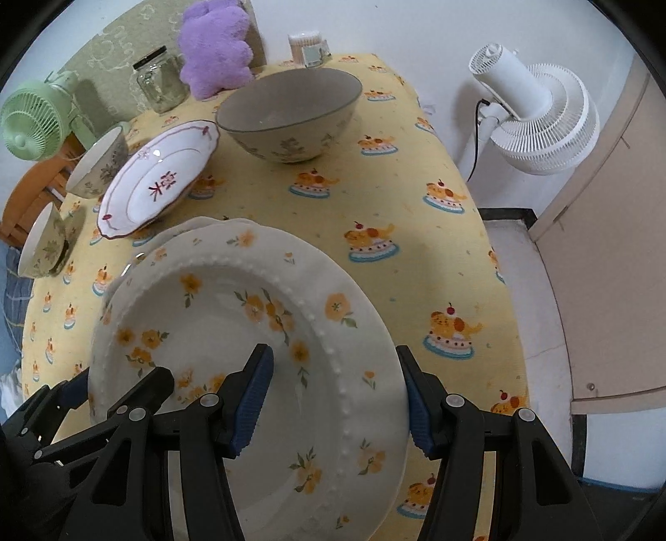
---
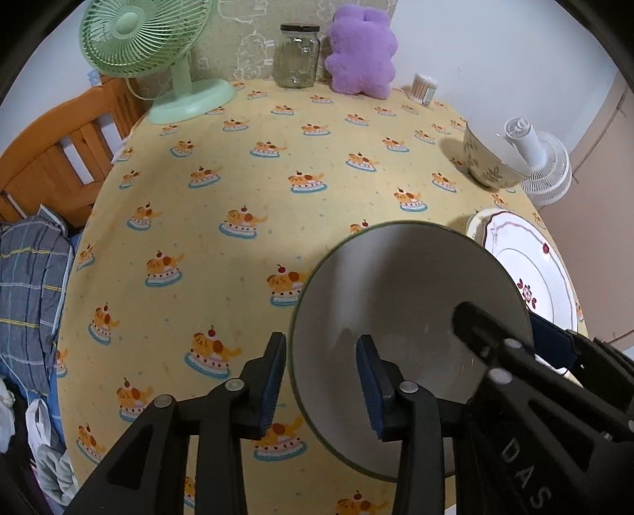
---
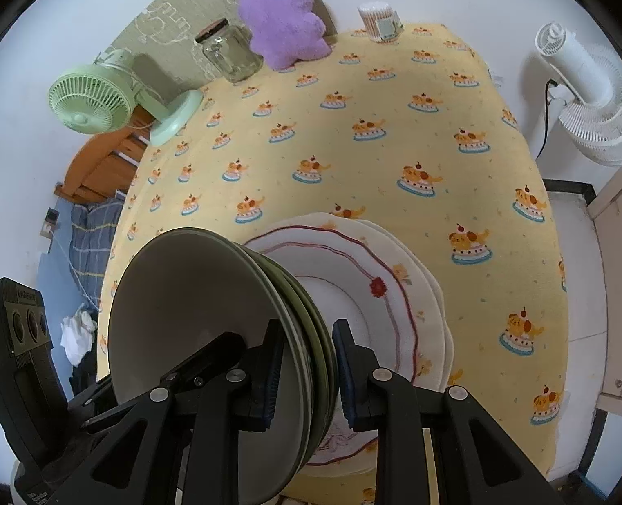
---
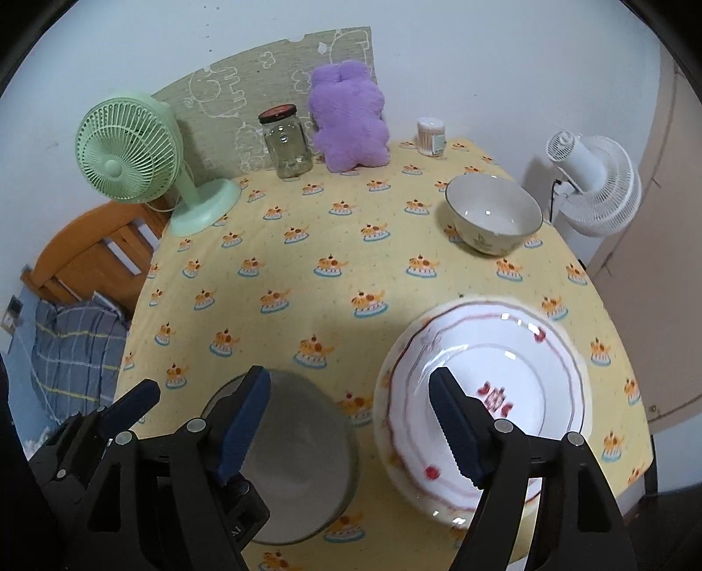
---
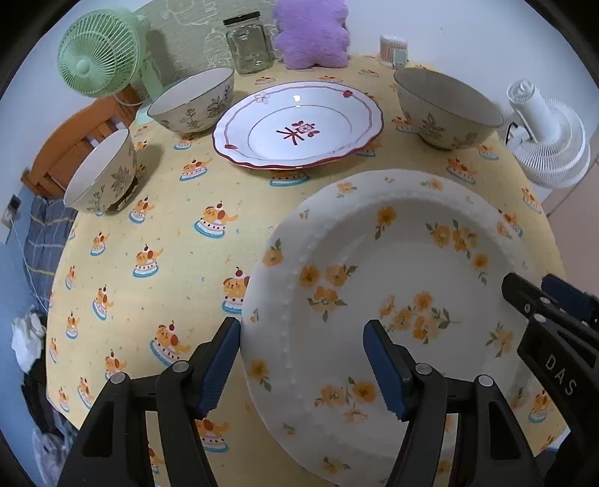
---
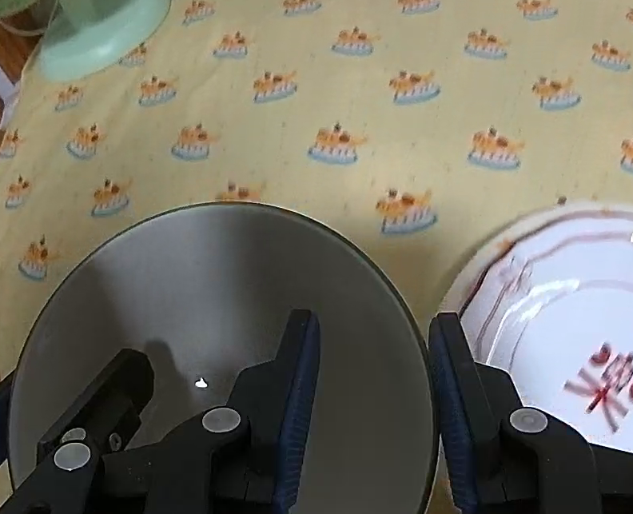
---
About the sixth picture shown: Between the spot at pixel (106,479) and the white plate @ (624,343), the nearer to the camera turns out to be the spot at pixel (106,479).
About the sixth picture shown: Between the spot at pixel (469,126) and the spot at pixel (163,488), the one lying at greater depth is the spot at pixel (469,126).
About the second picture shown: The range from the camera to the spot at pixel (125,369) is 13.9 cm.
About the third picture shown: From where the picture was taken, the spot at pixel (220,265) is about 11.8 cm away.
